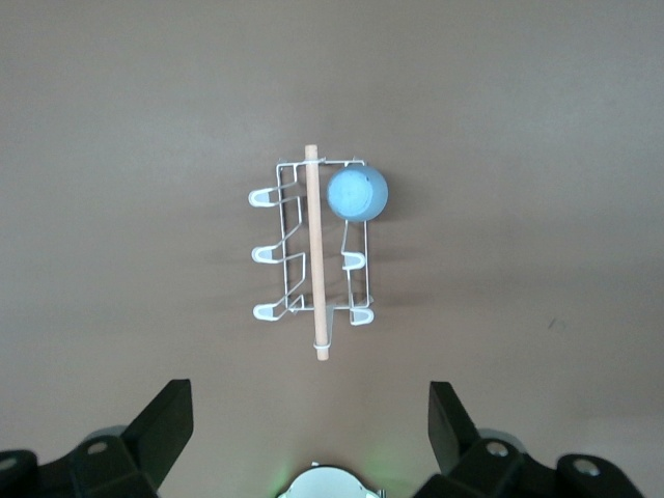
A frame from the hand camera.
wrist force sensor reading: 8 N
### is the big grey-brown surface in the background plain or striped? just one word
plain

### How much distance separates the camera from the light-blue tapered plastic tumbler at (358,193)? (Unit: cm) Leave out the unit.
45.9

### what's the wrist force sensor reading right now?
it reads 8 N

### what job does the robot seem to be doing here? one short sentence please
it looks like it's putting a blue cup on a white wire rack or taking it off.

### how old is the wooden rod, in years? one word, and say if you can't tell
unknown

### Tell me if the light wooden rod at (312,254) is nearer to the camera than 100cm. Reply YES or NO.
YES

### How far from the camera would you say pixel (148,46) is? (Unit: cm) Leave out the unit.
58.7

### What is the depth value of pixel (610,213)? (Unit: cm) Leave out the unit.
61.2

